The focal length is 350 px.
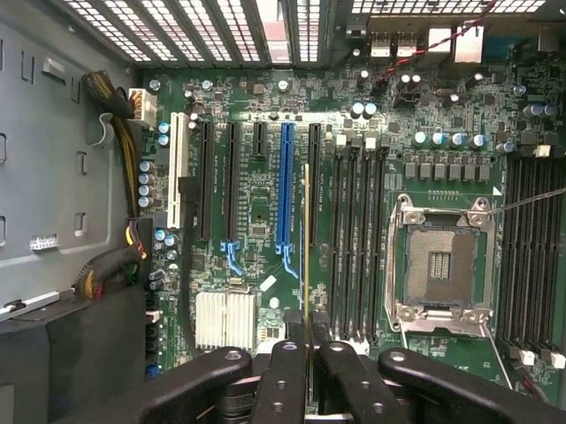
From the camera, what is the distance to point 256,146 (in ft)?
0.84

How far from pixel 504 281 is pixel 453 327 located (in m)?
0.05

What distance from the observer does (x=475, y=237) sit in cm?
25.2

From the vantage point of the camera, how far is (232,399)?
94 millimetres

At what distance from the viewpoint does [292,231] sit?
0.871ft

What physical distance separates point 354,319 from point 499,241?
120mm

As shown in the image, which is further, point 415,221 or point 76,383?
point 415,221

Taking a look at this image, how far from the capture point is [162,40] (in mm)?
224

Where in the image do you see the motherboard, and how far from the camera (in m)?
[257, 213], 0.267 m

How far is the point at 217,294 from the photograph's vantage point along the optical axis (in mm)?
266

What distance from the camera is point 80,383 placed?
0.595ft

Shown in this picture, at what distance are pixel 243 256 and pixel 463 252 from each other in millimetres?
163

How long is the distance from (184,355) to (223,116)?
191 mm

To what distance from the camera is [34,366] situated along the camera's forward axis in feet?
0.51

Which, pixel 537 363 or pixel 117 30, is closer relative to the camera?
pixel 117 30

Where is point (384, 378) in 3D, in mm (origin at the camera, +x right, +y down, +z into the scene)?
(29, 46, 98)

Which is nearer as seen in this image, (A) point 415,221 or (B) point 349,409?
(B) point 349,409

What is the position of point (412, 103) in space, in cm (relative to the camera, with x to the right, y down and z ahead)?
(9.4, -8.1, 25.0)

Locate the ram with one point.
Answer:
(307, 239)
